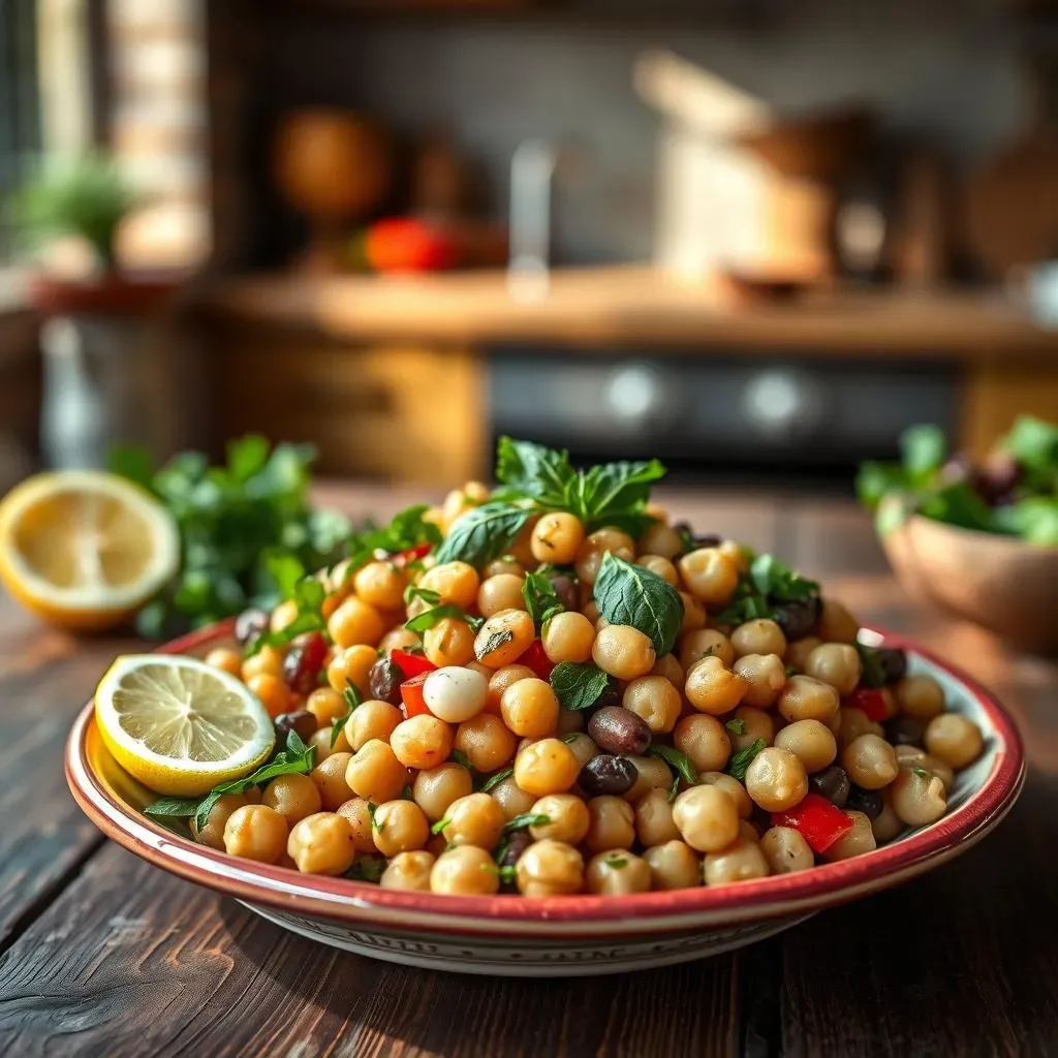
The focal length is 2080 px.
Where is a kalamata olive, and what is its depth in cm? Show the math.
Position in the image: (305, 663)
Opposite edges: (294, 692), (316, 631)
Size in pixels = √((316 − 294)² + (692 − 631)²) = 65 px
Physical size ≈ 2.0 cm
Depth = focal length × physical size ÷ size in pixels = 2080 × 2.0 ÷ 65 = 64.0 cm
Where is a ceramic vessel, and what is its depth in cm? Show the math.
Position in the image: (555, 919)
Opposite edges: (111, 837), (1014, 800)
Size in pixels = √((1014 − 111)² + (837 − 800)²) = 904 px
Physical size ≈ 23.8 cm
Depth = focal length × physical size ÷ size in pixels = 2080 × 23.8 ÷ 904 = 54.8 cm
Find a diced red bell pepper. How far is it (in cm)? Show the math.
Position in the image: (814, 821)
Opposite edges: (773, 812), (849, 830)
Size in pixels = √((849 − 773)² + (830 − 812)²) = 78 px
Physical size ≈ 2.2 cm
Depth = focal length × physical size ÷ size in pixels = 2080 × 2.2 ÷ 78 = 58.7 cm
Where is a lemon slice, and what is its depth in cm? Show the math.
Position in the image: (180, 723)
Opposite edges: (95, 694), (269, 753)
Size in pixels = √((269 − 95)² + (753 − 694)²) = 184 px
Physical size ≈ 5.6 cm
Depth = focal length × physical size ÷ size in pixels = 2080 × 5.6 ÷ 184 = 63.3 cm
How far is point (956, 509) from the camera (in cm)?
87.1
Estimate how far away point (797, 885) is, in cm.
54.0
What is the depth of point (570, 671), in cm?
59.8
